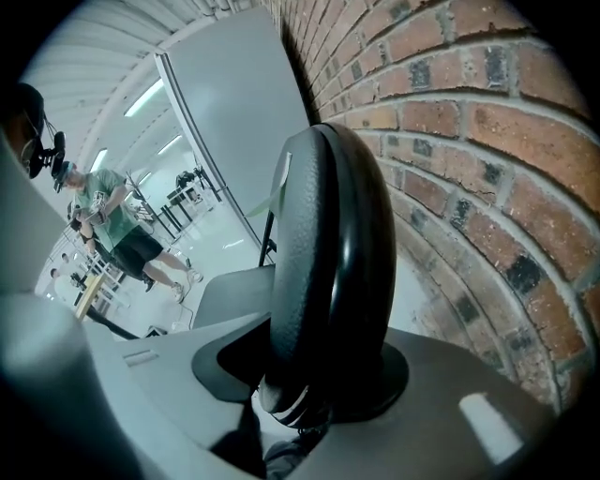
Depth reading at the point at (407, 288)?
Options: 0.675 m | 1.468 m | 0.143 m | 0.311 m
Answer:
0.311 m
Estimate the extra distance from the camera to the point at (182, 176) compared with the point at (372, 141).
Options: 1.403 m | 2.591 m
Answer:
2.591 m
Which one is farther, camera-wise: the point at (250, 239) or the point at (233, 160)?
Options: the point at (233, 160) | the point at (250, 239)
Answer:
the point at (250, 239)
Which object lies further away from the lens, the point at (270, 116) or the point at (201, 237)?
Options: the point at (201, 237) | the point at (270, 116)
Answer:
the point at (201, 237)
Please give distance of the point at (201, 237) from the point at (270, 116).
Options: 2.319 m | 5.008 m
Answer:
2.319 m
